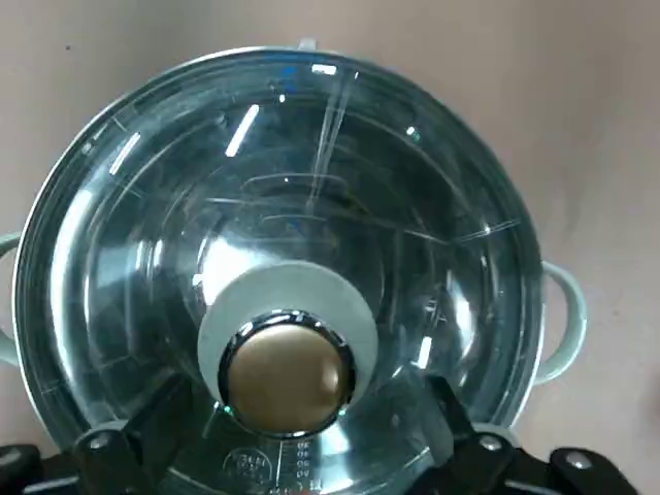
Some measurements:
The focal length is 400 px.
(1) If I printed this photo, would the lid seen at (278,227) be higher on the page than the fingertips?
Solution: Yes
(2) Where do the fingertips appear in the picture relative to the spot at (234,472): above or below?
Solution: Above
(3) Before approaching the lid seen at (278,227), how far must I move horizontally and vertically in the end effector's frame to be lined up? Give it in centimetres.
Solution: Left by 1.7 centimetres / up by 5.8 centimetres
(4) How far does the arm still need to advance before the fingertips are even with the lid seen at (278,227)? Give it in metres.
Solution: About 0.035 metres
